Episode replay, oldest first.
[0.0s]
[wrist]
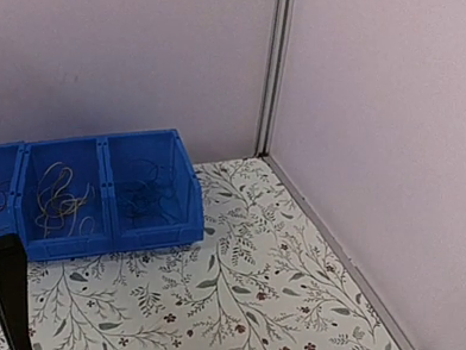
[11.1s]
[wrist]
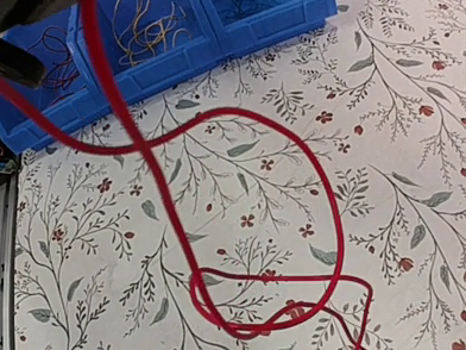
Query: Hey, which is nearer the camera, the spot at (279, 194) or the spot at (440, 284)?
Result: the spot at (440, 284)
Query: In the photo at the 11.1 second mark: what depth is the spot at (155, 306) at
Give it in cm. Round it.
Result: 33 centimeters
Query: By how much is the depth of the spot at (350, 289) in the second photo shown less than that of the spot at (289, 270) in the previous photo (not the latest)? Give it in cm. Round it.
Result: 38 centimeters
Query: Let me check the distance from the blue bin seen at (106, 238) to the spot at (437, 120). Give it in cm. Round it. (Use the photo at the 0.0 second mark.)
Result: 53 centimeters
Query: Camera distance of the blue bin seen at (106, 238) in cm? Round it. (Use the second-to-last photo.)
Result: 61 centimeters
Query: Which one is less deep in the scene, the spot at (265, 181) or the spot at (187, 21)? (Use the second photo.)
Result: the spot at (265, 181)
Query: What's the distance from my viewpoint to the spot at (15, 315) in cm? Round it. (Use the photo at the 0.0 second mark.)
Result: 18 centimeters
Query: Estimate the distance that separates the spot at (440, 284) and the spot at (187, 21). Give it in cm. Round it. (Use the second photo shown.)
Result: 50 centimeters
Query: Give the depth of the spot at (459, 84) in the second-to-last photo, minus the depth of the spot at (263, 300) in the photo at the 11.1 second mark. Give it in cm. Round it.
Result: 16 centimeters
